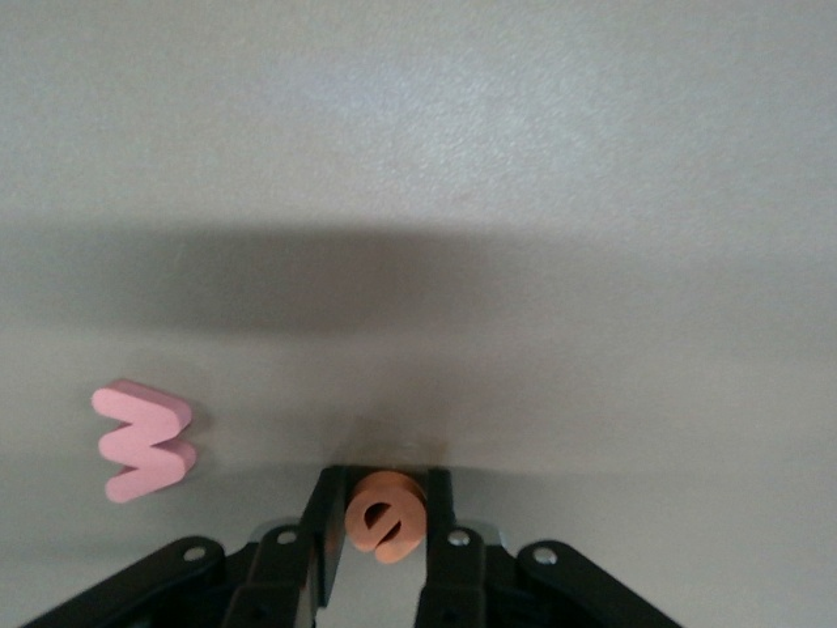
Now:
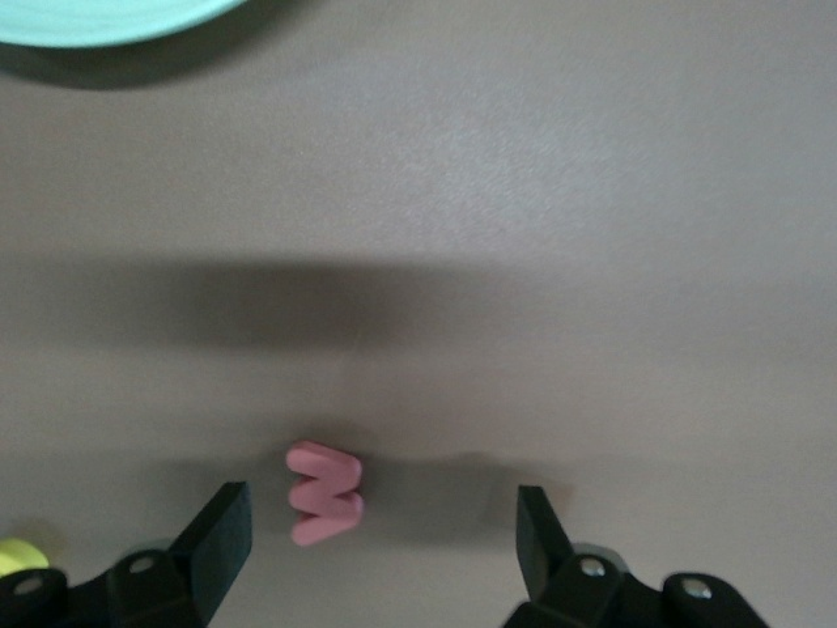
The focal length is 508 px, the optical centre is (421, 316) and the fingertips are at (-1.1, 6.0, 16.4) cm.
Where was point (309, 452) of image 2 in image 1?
[123, 393]
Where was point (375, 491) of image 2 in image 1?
[213, 444]
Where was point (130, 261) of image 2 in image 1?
out of view
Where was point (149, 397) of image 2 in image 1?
out of view
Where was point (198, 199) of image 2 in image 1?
out of view
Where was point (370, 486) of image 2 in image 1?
[207, 437]
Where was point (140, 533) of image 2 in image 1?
out of view
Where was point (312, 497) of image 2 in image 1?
[126, 446]
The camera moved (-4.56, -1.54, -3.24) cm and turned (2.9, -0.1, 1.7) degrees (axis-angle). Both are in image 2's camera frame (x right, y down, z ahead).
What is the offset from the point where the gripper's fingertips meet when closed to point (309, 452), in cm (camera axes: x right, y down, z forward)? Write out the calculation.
Match in image 1: (123, 393)
Lens distortion: small
Without the rotation = (123, 393) rotated by (-2.9, 0.1, -1.7) degrees = (124, 428)
Shift in x = 124 - 309 = -185 px
Pixels from centre = 124 - 421 = -297 px
Depth = (focal length * move right - pixels from centre * move ahead) / shift = (508 * (-4.56) - (-297) * (-3.24)) / (-185) = (-2316.48 - 962.28) / (-185) = -3278.76 / (-185) = 17.7 cm
Right of the camera = (x - centre x) * depth / focal length = (309 - 421) * 17.7 / 508 = -3.9 cm
Down from the camera = (y - centre y) * depth / focal length = (452 - 316) * 17.7 / 508 = 4.7 cm
From the fingertips = (right, down, depth) - fingertips = (-3.9, 4.7, 17.7) - (-1.1, 6.0, 16.4) = (-2.8, -1.3, 1.3) cm
Between the fingers? maybe
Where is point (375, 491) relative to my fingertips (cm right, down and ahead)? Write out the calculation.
Match in image 1: (213, 444)
Lens distortion: small
Without the rotation = (213, 444) rotated by (-2.9, 0.1, -1.7) degrees = (215, 478)
Shift in x = 215 - 375 = -160 px
Pixels from centre = 215 - 421 = -206 px
Depth = (focal length * move right - pixels from centre * move ahead) / shift = (508 * (-4.56) - (-206) * (-3.24)) / (-160) = (-2316.48 - 667.44) / (-160) = -2983.92 / (-160) = 18.6 cm
Right of the camera = (x - centre x) * depth / focal length = (375 - 421) * 18.6 / 508 = -1.7 cm
Down from the camera = (y - centre y) * depth / focal length = (491 - 316) * 18.6 / 508 = 6.4 cm
From the fingertips = (right, down, depth) - fingertips = (-1.7, 6.4, 18.6) - (-1.1, 6.0, 16.4) = (-0.6, 0.4, 2.2) cm
Between the fingers? no
